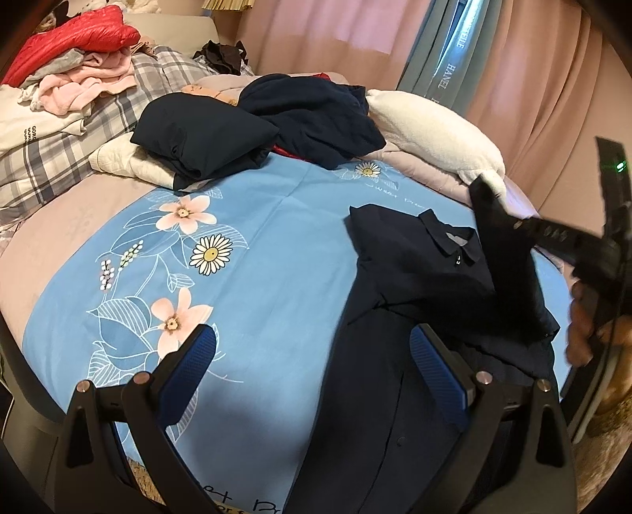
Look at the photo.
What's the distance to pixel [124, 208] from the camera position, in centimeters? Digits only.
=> 32.0
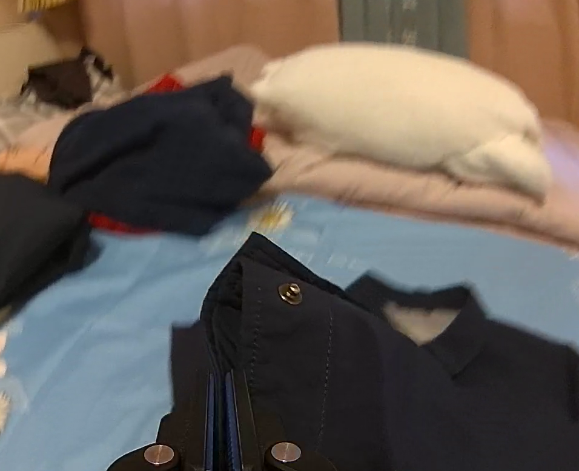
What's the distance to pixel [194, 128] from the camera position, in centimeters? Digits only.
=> 52.2
